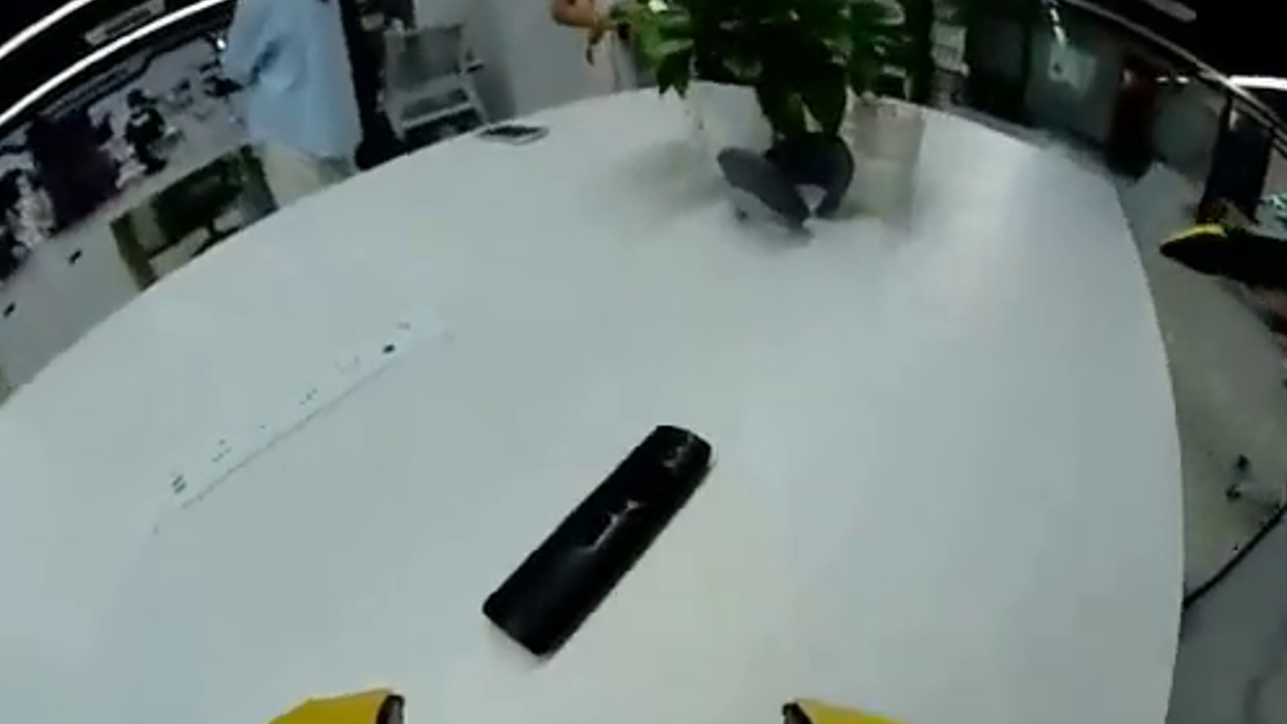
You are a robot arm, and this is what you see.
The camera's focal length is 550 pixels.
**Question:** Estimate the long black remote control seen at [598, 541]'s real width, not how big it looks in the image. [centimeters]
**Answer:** 4.1

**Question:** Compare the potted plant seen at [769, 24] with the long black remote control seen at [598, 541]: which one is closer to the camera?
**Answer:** long black remote control

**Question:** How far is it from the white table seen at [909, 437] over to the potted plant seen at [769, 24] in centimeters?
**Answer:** 45.8

